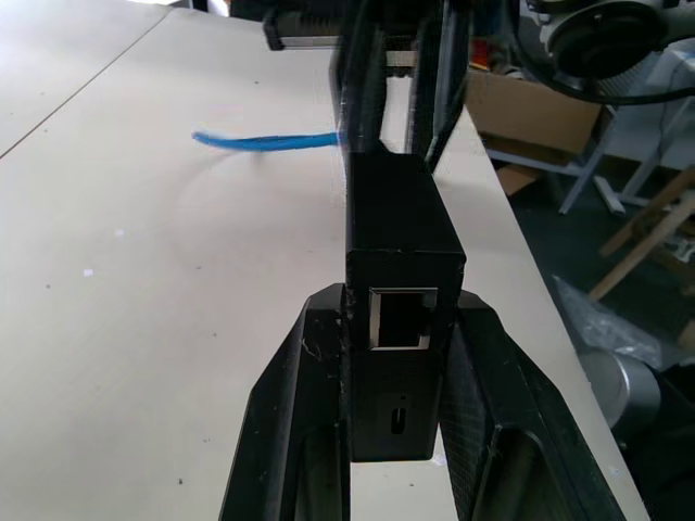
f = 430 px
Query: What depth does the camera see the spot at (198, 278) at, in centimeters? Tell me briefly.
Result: Maybe 24.1 centimeters.
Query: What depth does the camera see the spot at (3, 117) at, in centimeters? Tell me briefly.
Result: Maybe 32.5 centimeters.
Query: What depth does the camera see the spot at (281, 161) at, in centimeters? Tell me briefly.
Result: Maybe 33.3 centimeters.
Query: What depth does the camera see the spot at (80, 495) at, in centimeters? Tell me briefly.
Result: Maybe 15.8 centimeters.
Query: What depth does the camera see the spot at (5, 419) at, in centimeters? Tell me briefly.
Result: Maybe 17.5 centimeters.
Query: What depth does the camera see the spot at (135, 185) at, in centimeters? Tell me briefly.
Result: Maybe 29.1 centimeters.
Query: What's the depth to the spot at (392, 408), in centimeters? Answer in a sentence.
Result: The depth is 8.7 centimeters.
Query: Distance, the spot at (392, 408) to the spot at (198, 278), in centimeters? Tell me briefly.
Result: Straight line: 18.1 centimeters.
